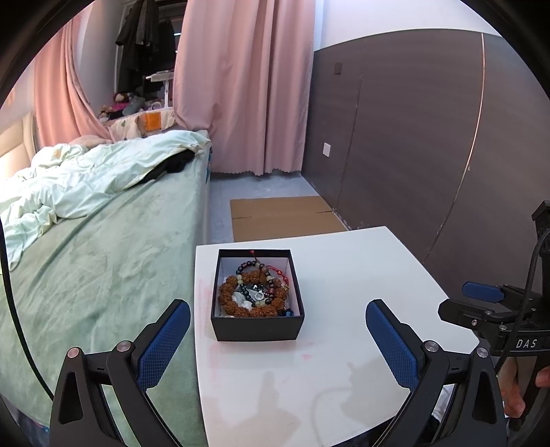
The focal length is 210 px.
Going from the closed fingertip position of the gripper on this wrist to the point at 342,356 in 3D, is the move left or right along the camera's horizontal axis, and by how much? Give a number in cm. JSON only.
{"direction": "right", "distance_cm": 8.5}

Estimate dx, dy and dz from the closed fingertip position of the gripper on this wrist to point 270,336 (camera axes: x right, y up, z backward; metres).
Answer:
(-0.008, -0.084, -0.110)

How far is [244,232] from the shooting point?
3.805 feet

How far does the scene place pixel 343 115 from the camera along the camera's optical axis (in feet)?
3.631

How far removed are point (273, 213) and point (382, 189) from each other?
68.4 cm

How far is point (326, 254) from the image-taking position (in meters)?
0.392

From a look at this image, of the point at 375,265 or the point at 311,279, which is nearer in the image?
the point at 311,279

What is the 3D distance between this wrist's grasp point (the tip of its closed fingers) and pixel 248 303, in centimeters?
14.6

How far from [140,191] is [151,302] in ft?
1.430

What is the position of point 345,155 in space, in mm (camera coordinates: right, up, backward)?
(420, 508, -1176)

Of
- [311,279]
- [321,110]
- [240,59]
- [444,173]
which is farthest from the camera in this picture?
[321,110]

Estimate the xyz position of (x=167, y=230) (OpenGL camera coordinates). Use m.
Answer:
(-0.238, 0.017, -0.418)

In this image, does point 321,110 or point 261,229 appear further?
point 321,110

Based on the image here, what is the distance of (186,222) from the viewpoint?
1.505 ft

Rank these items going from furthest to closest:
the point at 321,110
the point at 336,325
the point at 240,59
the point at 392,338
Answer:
the point at 321,110
the point at 240,59
the point at 336,325
the point at 392,338

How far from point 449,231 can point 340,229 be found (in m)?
0.712

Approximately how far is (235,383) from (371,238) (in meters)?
0.390

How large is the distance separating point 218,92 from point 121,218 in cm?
129.4

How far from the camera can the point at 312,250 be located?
15.66 inches

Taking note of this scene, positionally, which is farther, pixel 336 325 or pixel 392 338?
pixel 336 325

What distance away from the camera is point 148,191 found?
560 mm

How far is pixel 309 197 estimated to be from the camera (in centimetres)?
154.5

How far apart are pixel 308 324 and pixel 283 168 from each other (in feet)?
5.426

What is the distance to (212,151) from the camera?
1502 mm

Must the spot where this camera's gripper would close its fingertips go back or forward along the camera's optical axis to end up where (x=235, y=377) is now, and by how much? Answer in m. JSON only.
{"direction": "forward", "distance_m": 0.075}

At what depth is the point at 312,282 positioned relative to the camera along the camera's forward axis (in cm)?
33.7

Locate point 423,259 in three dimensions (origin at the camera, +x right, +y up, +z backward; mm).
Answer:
(592, -83, -706)
